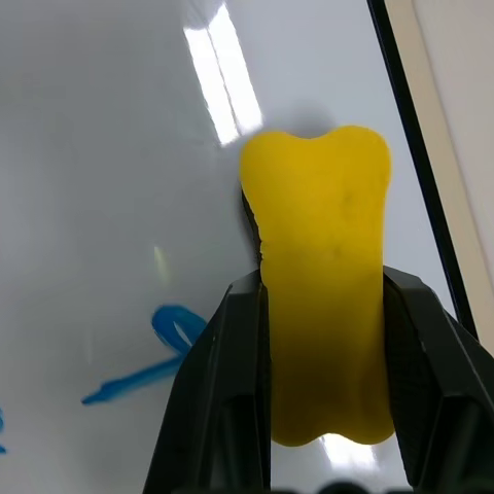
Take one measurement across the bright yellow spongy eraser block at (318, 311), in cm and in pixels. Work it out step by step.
Actual size ≈ 6.6 cm
Edge pixels: (314, 138), (322, 433)
Size in the image = √((322 - 314)² + (433 - 138)²) = 295 px
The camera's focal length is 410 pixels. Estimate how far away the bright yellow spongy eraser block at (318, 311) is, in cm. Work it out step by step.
Distance = focal length × actual size / size in the image = 410 × 6.6 / 295 = 9.2 cm
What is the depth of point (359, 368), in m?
0.085
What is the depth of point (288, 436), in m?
0.088
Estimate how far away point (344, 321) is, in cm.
8.5
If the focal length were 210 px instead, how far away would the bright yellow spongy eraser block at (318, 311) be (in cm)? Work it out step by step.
Distance = focal length × actual size / size in the image = 210 × 6.6 / 295 = 4.7 cm
